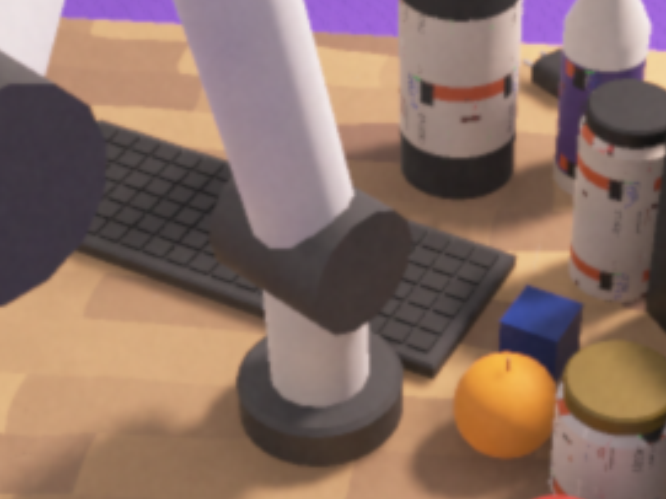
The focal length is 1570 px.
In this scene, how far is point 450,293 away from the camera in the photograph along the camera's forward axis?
107.7 cm

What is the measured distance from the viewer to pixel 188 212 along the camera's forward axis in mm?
1155

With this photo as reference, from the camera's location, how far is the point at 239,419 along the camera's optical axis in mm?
1018

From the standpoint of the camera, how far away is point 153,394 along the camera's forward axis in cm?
103.8

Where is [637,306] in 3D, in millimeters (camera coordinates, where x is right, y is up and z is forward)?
(212, -39, 1085)

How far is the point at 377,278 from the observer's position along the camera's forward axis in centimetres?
91.7

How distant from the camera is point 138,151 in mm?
1215

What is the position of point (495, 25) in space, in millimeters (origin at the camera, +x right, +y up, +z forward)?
(112, 155, 1091)

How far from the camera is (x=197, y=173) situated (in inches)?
46.86

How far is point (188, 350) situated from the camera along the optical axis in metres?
1.069
